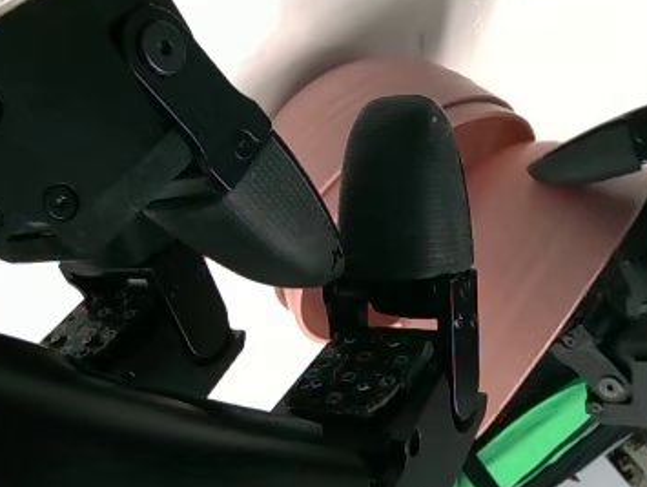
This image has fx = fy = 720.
the spot at pixel (86, 86) camera depth: 3 inches
the spot at pixel (462, 61) camera depth: 15 inches
depth of the spot at pixel (245, 309): 17 inches
range to the spot at pixel (228, 194): 4 inches
distance from the spot at pixel (228, 194) to the spot at pixel (245, 309): 14 inches
